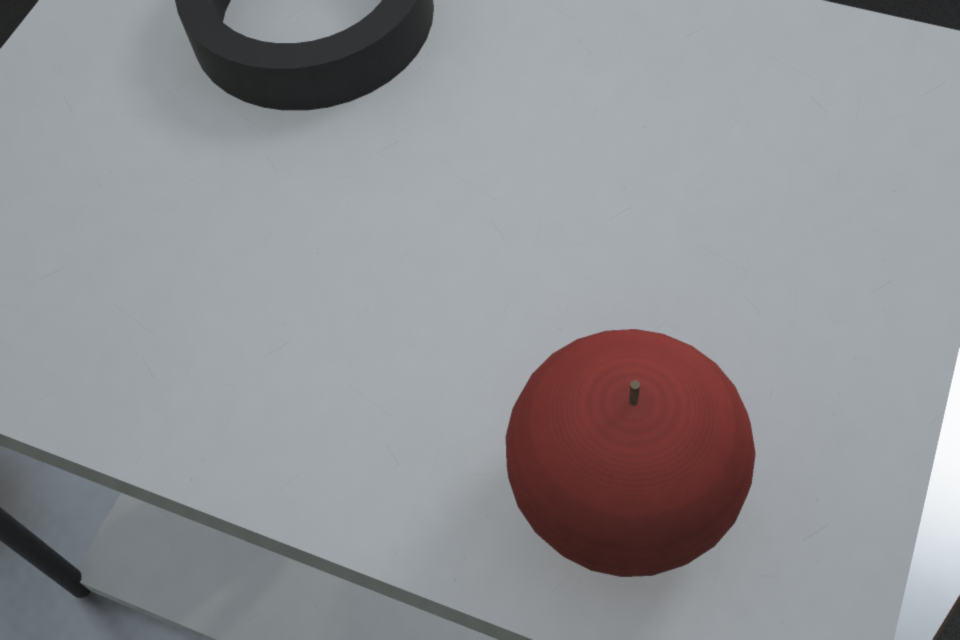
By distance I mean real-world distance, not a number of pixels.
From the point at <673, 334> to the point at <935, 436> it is 8.9 cm.
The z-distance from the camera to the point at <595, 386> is 30.2 cm.
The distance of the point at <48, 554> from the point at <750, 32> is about 45.0 cm.
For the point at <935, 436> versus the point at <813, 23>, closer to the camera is the point at <935, 436>.
